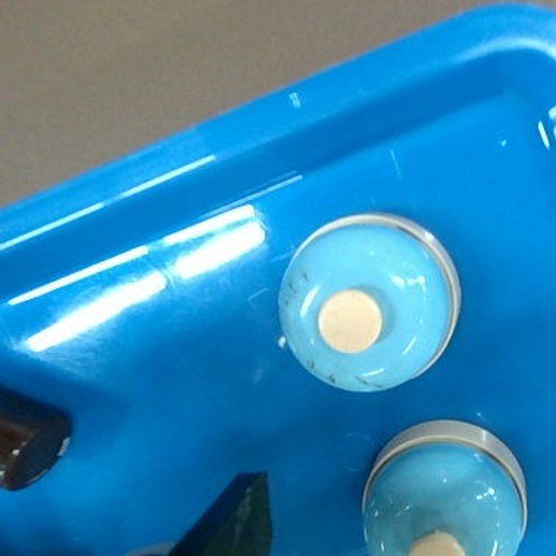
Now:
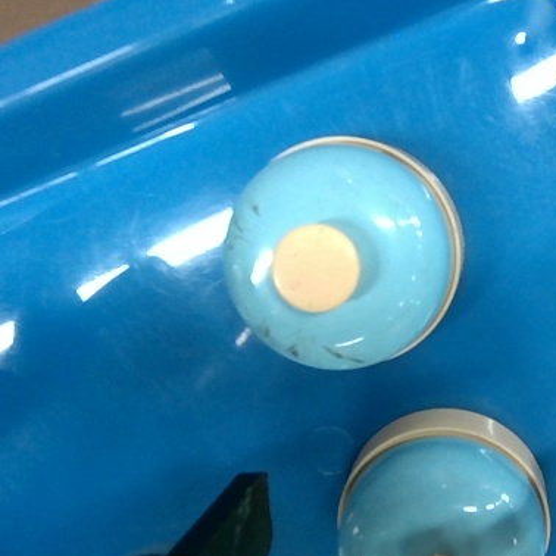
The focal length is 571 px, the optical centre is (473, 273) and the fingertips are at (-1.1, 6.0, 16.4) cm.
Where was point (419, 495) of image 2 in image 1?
[425, 486]
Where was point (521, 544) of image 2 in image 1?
[502, 527]
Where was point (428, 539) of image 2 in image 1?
[431, 518]
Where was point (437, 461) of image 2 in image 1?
[439, 460]
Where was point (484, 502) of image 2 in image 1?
[474, 493]
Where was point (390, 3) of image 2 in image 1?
[405, 117]
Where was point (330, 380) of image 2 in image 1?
[358, 397]
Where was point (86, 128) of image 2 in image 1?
[176, 208]
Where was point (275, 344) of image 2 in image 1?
[318, 373]
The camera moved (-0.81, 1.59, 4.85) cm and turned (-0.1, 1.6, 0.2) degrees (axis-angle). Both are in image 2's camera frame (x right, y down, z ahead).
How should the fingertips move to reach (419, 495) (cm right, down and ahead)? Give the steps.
Match in image 1: (425, 486)
Lens distortion: small
Corrected for the turn = (425, 486) rotated by (0.1, -1.6, -0.2) degrees = (410, 486)
Shift in x = 410 - 419 = -9 px, too small to triangulate
Depth ≈ 15.1 cm
Right of the camera = (x - centre x) * depth / focal length = (419 - 473) * 15.1 / 571 = -1.4 cm
Down from the camera = (y - centre y) * depth / focal length = (495 - 273) * 15.1 / 571 = 5.9 cm
Offset = (right, down, depth) - fingertips = (-1.4, 5.9, 15.1) - (-1.1, 6.0, 16.4) = (-0.3, -0.1, -1.3) cm
Would closing now pinch that exact spot? yes
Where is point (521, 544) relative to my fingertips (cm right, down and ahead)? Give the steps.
Match in image 1: (502, 527)
Lens distortion: small
Corrected for the turn = (502, 527) rotated by (0.1, -1.6, -0.2) degrees = (487, 525)
Shift in x = 487 - 521 = -34 px
Pixels from centre = 487 - 473 = 14 px
Depth = (focal length * move right - pixels from centre * move ahead) / shift = (571 * (-0.81) - 14 * 4.85) / (-34) = (-462.51 - 67.9) / (-34) = -530.41 / (-34) = 15.6 cm
Right of the camera = (x - centre x) * depth / focal length = (521 - 473) * 15.6 / 571 = 1.3 cm
Down from the camera = (y - centre y) * depth / focal length = (544 - 273) * 15.6 / 571 = 7.4 cm
Offset = (right, down, depth) - fingertips = (1.3, 7.4, 15.6) - (-1.1, 6.0, 16.4) = (2.4, 1.4, -0.8) cm
Would closing now pinch that exact spot? maybe
